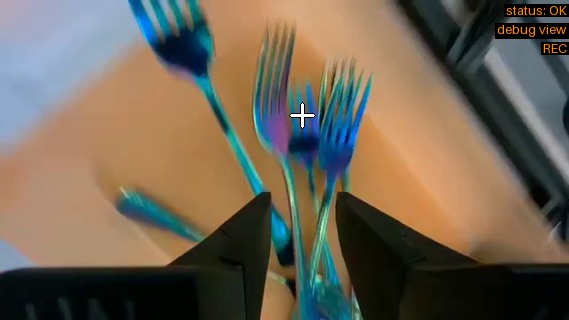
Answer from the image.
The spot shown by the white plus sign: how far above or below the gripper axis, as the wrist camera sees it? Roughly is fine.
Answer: up: 17 mm
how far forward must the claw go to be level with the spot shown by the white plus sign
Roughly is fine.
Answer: 88 mm
